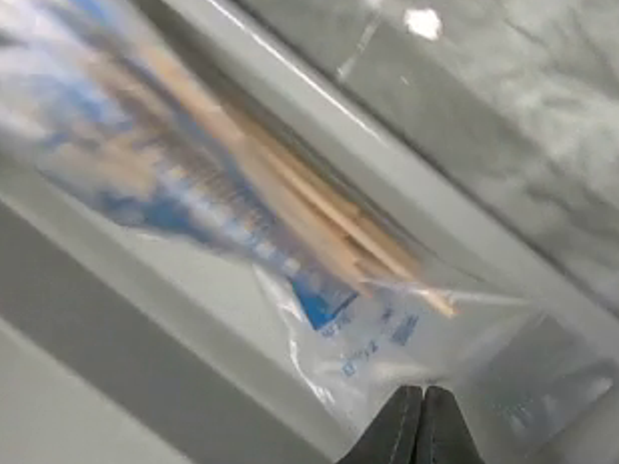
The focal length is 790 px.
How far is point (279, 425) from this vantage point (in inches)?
7.08

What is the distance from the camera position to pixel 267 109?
0.16 meters

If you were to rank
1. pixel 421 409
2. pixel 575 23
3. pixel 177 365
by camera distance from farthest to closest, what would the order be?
pixel 177 365
pixel 575 23
pixel 421 409

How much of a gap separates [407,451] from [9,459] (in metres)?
0.13

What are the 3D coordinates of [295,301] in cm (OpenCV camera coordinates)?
(-0.3, 1.5, 16.8)

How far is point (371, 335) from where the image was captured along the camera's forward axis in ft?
0.53

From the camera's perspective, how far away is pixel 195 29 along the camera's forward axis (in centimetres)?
15.5

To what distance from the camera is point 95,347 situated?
0.17 meters

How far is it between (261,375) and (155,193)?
4.7 cm

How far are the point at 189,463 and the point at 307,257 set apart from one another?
0.05 metres

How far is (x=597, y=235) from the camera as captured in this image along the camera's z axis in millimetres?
156

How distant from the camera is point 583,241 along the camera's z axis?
15.7 cm

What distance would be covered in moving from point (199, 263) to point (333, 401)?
1.67 inches

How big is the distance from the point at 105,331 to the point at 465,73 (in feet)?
0.30

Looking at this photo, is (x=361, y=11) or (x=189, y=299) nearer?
(x=361, y=11)

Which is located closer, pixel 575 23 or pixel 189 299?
pixel 575 23

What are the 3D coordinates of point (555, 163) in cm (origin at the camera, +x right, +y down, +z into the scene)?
(5.0, -1.4, 15.6)

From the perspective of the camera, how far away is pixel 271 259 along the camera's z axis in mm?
163

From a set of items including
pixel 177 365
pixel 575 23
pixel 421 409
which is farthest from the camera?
pixel 177 365

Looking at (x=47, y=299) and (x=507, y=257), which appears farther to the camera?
(x=47, y=299)

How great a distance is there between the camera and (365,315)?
0.16 metres

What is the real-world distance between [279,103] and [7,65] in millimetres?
51

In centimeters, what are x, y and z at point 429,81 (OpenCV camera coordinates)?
(2.4, -3.0, 16.0)
